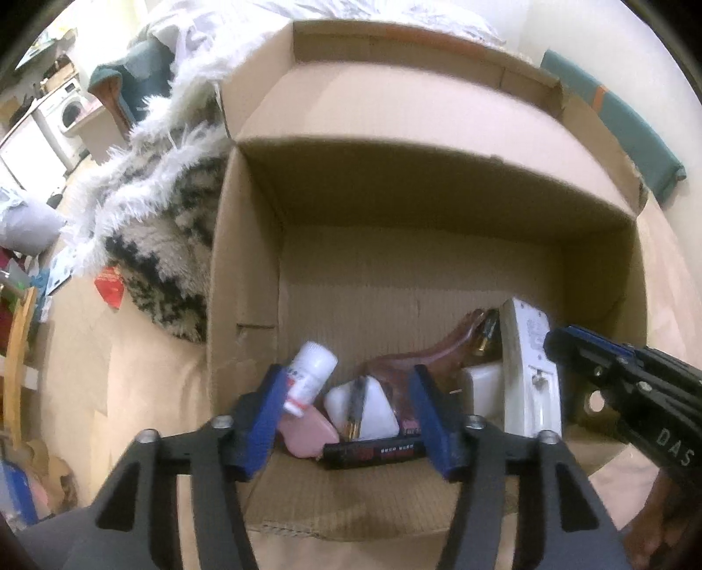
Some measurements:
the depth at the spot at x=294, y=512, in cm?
10
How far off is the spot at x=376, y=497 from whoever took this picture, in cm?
12
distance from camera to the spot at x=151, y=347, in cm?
20
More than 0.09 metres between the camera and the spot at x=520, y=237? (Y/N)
Y
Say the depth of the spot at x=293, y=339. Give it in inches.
8
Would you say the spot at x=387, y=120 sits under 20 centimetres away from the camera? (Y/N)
Y
